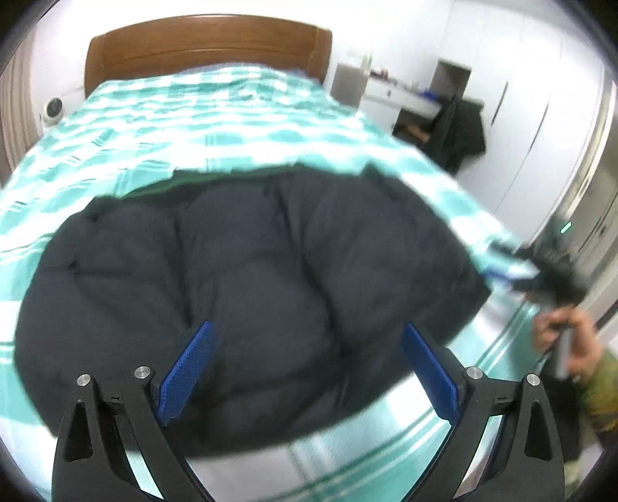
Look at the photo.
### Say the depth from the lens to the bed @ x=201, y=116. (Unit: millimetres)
~690 millimetres.

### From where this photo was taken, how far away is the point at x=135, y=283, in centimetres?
~17.6 centimetres.

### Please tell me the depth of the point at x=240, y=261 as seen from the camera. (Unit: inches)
~8.4 inches.

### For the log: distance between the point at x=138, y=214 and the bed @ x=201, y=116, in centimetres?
~68.1 centimetres.

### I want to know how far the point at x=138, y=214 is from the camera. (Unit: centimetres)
~21.8 centimetres.

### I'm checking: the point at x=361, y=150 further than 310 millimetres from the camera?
Yes.

